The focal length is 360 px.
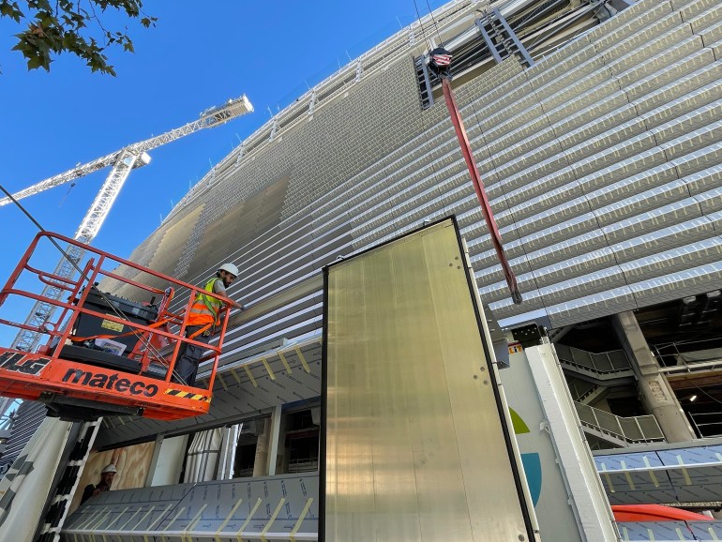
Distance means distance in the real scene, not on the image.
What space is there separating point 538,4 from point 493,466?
45.0 ft

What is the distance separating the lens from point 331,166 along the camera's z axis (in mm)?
11101

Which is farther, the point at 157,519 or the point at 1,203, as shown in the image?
the point at 1,203

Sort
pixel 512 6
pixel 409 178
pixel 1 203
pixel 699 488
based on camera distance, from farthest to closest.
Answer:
1. pixel 1 203
2. pixel 512 6
3. pixel 409 178
4. pixel 699 488

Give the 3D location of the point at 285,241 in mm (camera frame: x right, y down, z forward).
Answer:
(-2095, -822, 9820)

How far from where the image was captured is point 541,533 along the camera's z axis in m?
2.32

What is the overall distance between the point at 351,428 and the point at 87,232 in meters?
37.5

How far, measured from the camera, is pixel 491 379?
6.77 feet

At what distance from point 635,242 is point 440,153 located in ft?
13.9

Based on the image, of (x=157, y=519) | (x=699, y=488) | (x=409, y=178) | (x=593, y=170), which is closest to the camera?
(x=699, y=488)

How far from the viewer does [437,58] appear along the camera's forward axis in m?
4.74

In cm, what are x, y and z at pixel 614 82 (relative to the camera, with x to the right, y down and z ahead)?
(426, -319, 627)

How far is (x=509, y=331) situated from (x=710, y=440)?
2116mm

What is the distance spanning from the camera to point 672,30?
6246 mm

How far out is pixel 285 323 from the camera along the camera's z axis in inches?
280

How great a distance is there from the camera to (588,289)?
4698mm

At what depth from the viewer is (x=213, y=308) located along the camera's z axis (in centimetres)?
476

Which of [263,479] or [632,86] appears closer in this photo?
[263,479]

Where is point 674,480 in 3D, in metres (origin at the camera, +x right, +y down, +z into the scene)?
(2.61, 1.74, 3.25)

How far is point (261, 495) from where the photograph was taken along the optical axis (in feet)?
11.4

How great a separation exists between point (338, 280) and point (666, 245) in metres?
4.13

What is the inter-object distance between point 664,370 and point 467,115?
738 centimetres

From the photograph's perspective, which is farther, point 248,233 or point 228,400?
point 248,233
